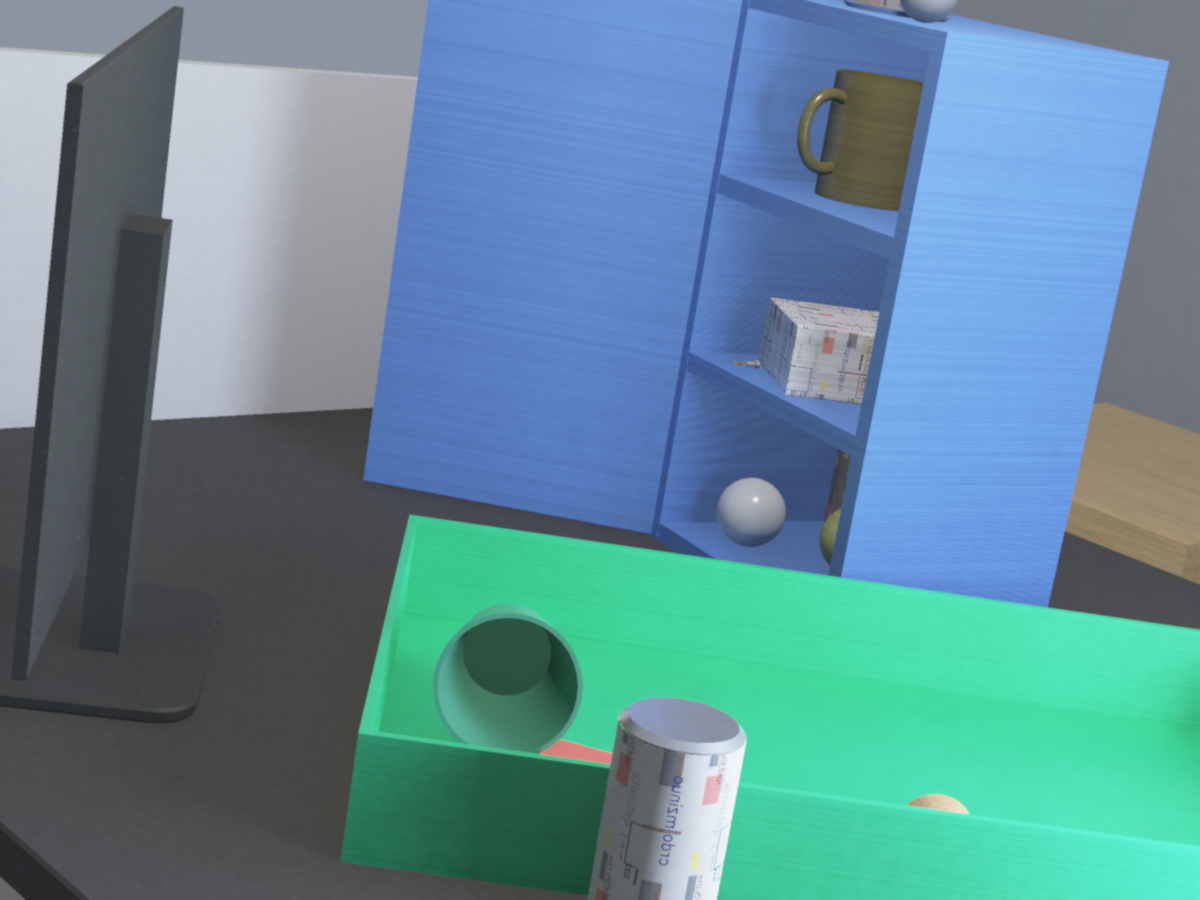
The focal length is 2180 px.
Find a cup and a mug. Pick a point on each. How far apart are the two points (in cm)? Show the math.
Cup: pixel (508, 681), depth ≈ 138.9 cm
Mug: pixel (863, 138), depth ≈ 168.1 cm
Gap in the image plane ≈ 46.9 cm
Depth gap = 168.1 - 138.9 = 29.2 cm
Total distance = √(gap in the image plane² + depth gap²) = √(46.9² + 29.2²) = 55.2 cm
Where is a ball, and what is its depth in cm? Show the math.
Pixel: (751, 512)
Edge pixels: (717, 512), (785, 512)
Size in the image = 785 - 717 = 68 px
Real size ≈ 5.5 cm
Distance = focal length · real size / size in the image = 2180 · 5.5 / 68 = 176.3 cm
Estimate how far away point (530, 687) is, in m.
1.391
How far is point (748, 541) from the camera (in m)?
1.779
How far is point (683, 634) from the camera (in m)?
1.555
